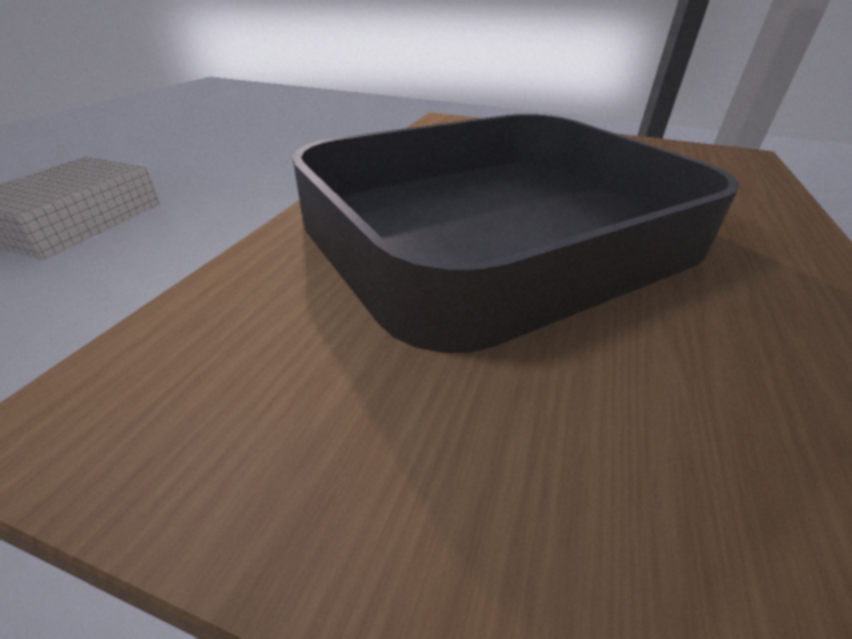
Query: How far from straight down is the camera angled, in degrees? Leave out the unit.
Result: 52
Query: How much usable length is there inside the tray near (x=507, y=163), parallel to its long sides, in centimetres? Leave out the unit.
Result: 31.8
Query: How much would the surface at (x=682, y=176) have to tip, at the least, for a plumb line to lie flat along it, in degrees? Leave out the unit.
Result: 0
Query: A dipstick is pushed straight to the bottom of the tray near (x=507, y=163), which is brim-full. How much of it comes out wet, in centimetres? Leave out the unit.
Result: 5.6
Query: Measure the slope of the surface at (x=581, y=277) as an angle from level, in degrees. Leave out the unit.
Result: 90
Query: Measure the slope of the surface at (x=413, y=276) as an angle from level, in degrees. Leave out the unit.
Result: 90
